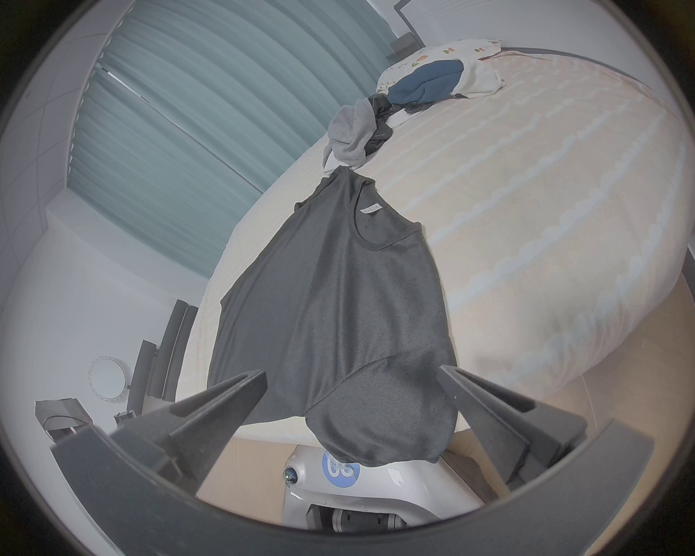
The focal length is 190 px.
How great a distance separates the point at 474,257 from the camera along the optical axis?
15.9 cm

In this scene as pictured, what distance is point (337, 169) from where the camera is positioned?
0.418 m

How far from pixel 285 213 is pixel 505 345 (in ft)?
2.114

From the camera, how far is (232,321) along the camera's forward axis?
44.9cm

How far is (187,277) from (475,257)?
307.6 cm

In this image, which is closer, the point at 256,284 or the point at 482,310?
the point at 482,310

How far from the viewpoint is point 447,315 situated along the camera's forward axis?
0.503 feet

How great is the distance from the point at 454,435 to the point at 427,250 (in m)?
0.177

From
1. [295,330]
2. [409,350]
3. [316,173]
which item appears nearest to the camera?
[409,350]

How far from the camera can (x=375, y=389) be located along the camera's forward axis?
0.514 feet

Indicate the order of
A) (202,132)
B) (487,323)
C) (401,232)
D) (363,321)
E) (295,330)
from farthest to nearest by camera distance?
(202,132) → (295,330) → (401,232) → (363,321) → (487,323)

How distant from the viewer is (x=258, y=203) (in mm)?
1202

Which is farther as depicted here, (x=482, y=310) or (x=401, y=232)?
(x=401, y=232)

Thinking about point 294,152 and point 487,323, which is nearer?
point 487,323

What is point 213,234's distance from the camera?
1807 millimetres

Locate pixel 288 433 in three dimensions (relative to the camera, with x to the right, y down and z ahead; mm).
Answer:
(-77, 207, 199)

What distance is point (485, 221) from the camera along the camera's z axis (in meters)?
0.165

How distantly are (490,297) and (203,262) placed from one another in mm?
2802

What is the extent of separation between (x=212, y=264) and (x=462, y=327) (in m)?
2.729

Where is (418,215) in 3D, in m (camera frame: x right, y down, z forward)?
(0.095, -0.082, 0.230)

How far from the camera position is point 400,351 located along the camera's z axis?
0.160 m

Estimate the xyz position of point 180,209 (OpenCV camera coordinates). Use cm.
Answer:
(-173.5, -71.1, 148.5)

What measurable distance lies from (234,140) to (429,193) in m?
1.723
